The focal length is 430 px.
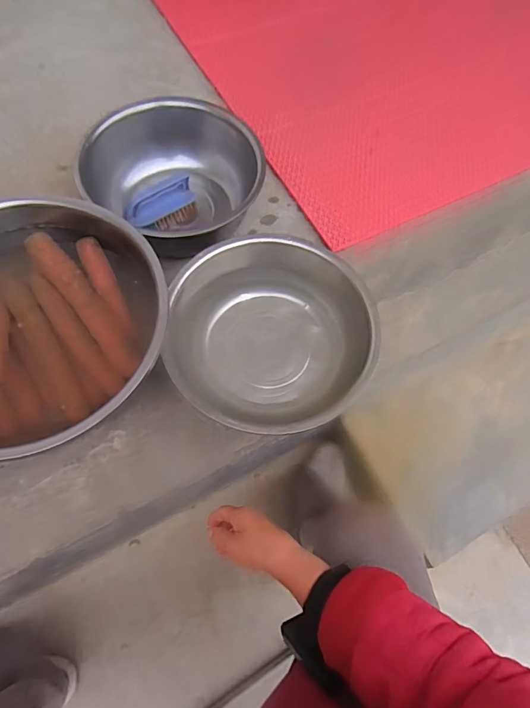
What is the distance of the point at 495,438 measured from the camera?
0.829 metres

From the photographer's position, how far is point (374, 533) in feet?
1.550

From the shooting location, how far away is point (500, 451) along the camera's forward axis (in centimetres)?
83.1

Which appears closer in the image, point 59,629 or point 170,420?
point 170,420

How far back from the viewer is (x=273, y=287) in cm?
71.1

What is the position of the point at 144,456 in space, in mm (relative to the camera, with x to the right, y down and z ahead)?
(-174, 147, 617)

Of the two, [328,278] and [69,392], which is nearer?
[69,392]

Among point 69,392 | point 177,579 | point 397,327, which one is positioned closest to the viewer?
point 69,392

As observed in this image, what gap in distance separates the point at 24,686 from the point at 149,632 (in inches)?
10.41

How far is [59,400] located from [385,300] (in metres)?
0.527

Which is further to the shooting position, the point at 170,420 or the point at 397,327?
the point at 397,327

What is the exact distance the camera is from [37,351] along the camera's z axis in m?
0.593

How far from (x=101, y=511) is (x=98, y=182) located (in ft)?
1.676

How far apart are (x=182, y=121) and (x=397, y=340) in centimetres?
51.0

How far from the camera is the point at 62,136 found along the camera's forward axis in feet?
2.710

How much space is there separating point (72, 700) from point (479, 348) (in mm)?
991

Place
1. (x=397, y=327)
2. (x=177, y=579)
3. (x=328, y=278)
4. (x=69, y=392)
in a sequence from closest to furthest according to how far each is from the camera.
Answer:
1. (x=69, y=392)
2. (x=328, y=278)
3. (x=397, y=327)
4. (x=177, y=579)

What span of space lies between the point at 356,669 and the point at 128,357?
441 mm

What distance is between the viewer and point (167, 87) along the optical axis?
881mm

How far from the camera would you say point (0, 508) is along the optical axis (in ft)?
1.872

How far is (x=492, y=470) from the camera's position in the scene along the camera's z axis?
32.11 inches

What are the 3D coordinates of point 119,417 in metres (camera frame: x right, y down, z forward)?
(-0.212, 0.093, 0.623)

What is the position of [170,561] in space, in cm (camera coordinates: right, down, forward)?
(-19.0, 41.8, 86.5)
